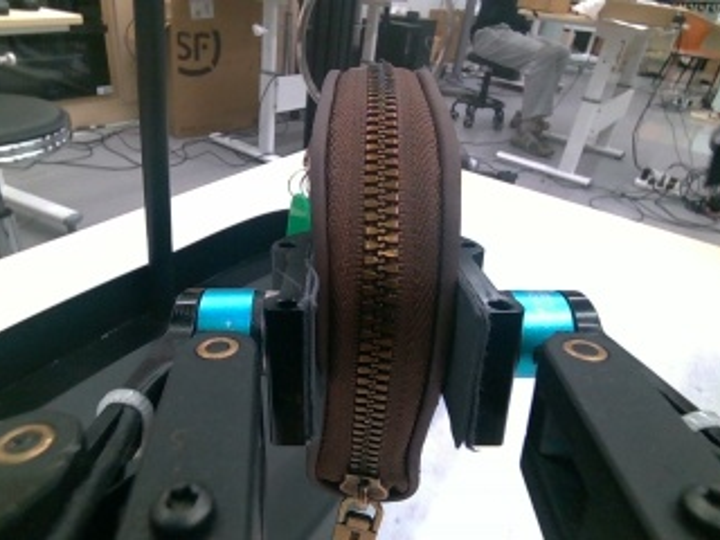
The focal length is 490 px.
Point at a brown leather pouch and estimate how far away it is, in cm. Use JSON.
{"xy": [385, 147], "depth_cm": 8.7}
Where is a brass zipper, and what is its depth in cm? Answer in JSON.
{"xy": [361, 511], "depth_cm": 10.2}
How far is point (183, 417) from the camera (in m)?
0.059
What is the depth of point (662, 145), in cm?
299.5
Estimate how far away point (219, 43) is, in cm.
224.8
